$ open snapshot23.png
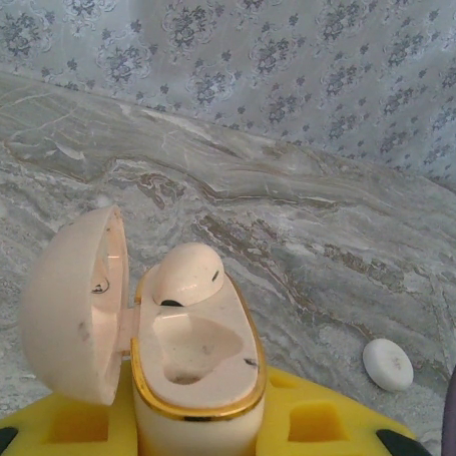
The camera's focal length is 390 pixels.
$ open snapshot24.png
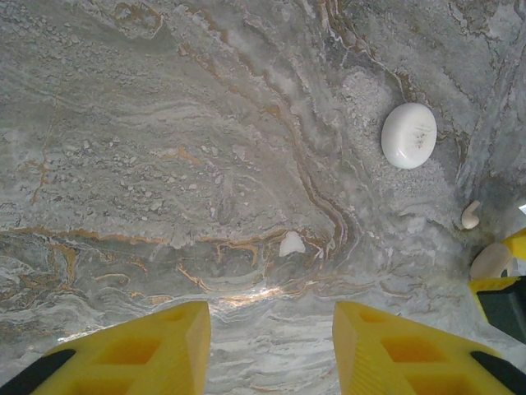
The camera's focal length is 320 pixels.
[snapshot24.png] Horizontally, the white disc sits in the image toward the right.
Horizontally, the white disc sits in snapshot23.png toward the right.
